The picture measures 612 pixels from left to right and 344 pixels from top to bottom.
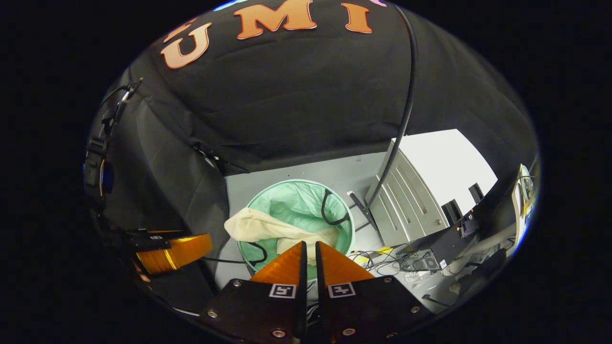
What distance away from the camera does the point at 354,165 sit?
1141 mm

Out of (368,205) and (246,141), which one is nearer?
(368,205)

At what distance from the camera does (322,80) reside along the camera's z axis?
0.62 metres

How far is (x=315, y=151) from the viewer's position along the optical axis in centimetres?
108.3

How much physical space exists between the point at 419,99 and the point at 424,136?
634 mm

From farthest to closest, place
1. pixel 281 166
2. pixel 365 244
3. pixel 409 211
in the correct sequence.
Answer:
pixel 281 166 → pixel 365 244 → pixel 409 211

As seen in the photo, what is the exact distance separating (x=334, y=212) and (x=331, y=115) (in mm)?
644

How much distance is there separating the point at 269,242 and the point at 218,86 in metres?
0.90

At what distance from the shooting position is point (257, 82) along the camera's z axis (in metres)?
0.59

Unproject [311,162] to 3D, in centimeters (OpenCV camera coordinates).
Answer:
(3.2, -11.8, 119.1)

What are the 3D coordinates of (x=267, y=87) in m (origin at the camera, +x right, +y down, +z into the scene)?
(-0.199, -0.503, 0.627)

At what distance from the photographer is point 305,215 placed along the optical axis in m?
0.76

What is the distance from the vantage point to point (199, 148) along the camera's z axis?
876mm

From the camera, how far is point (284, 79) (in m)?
0.60

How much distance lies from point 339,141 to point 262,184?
2.252 feet

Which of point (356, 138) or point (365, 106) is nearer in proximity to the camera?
point (365, 106)

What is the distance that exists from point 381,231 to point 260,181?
964 millimetres

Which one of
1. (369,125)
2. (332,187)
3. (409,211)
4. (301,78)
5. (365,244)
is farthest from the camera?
(332,187)

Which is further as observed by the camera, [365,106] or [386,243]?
[365,106]

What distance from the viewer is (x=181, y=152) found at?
2.344ft

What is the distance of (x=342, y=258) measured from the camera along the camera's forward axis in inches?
4.15

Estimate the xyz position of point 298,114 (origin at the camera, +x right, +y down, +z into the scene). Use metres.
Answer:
(-0.048, -0.395, 0.800)

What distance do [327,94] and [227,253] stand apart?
1296 millimetres
